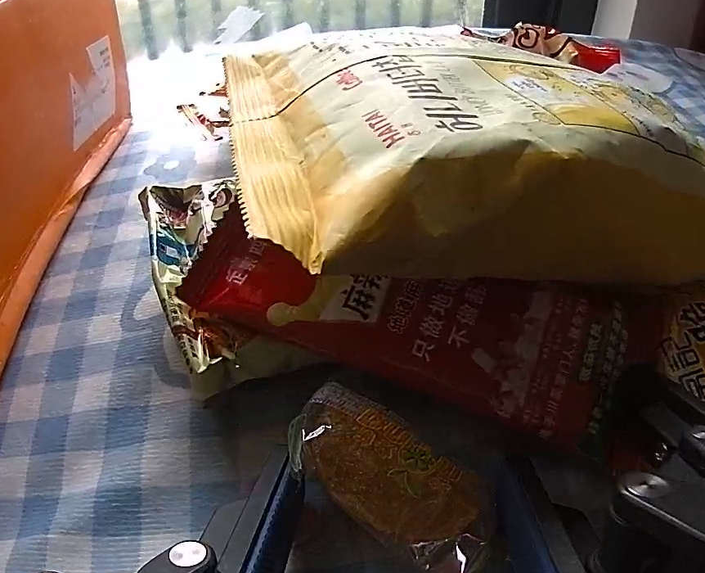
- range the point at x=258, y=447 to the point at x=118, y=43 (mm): 256
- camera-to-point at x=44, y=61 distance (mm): 175
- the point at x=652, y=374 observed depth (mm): 108
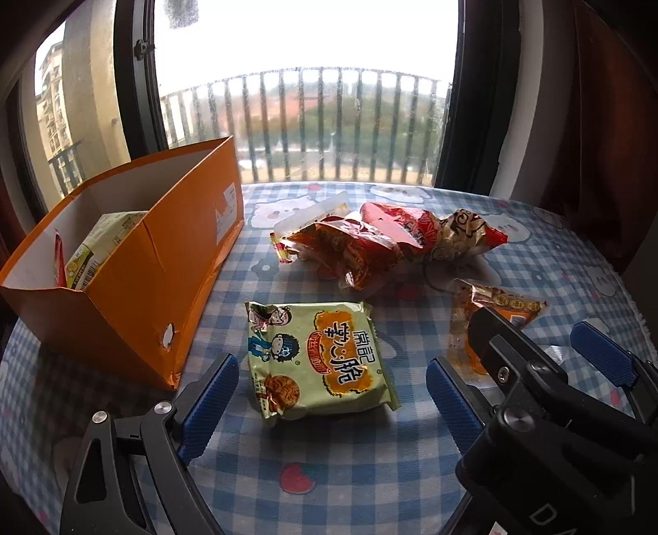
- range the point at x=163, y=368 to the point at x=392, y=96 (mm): 613
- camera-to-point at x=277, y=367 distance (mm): 149
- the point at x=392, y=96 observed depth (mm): 433
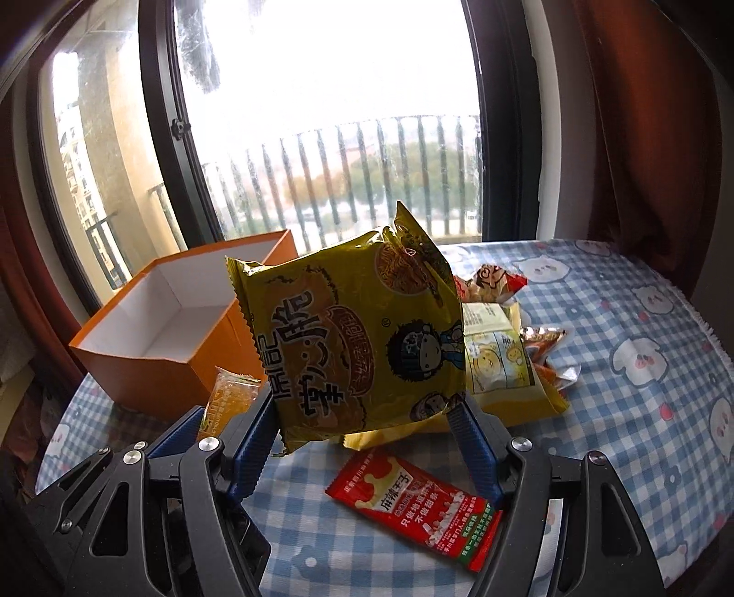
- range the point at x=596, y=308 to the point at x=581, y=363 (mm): 117
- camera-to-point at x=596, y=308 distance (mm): 297
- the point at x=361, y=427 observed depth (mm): 100
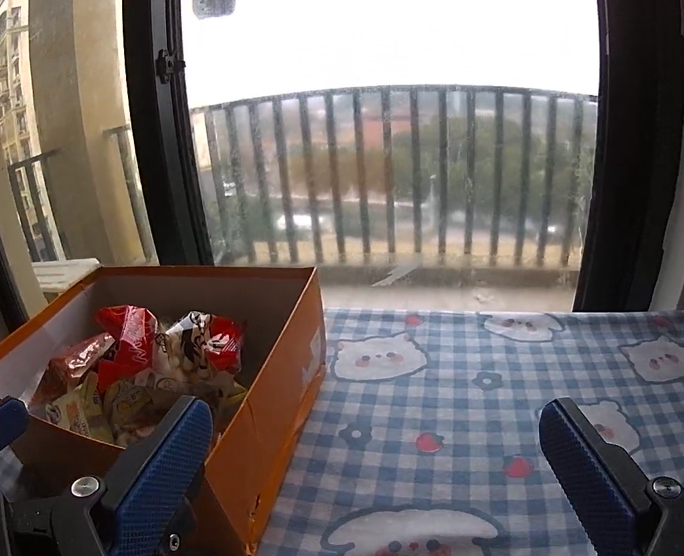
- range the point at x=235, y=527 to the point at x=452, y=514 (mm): 153
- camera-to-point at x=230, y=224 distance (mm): 747
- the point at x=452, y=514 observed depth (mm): 249
